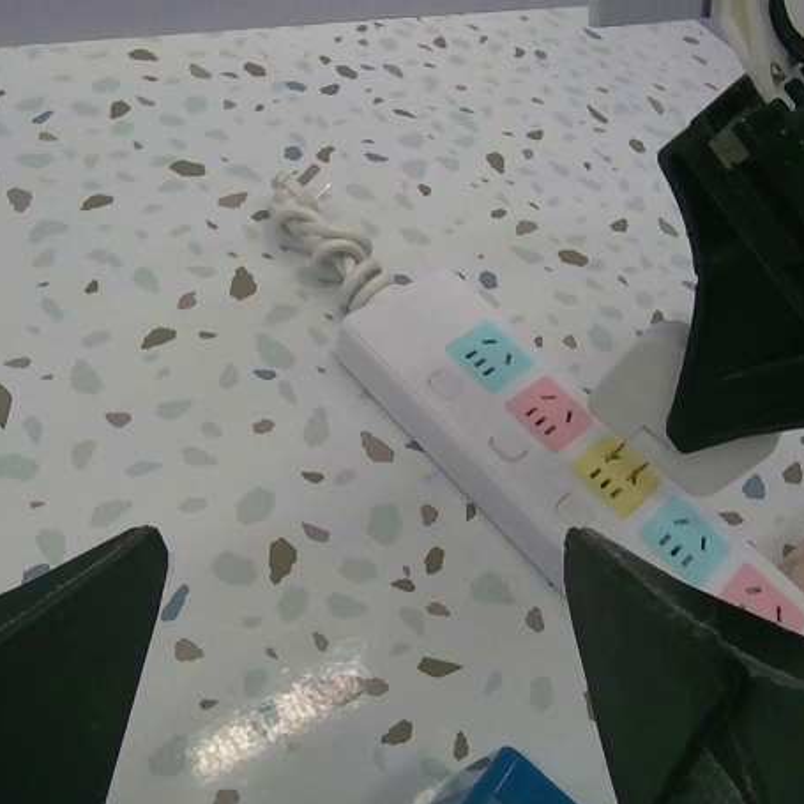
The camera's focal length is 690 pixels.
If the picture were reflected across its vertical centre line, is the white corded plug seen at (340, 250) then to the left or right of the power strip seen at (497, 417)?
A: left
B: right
B: right
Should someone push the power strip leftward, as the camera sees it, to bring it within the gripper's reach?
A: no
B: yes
B: yes
